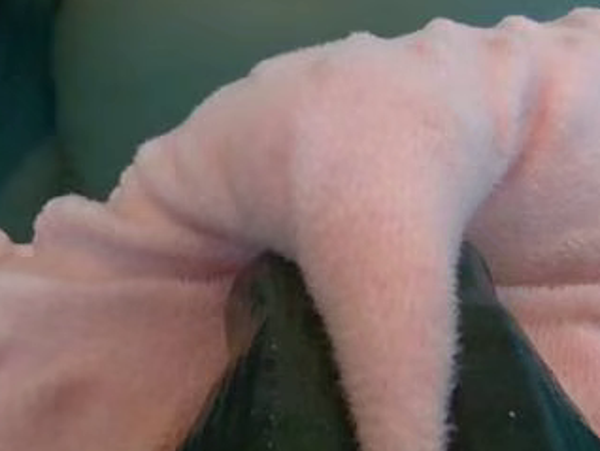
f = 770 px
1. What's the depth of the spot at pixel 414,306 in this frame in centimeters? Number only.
6.7
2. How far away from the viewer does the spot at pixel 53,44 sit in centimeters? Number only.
74.8
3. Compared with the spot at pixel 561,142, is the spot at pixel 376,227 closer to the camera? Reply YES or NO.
YES
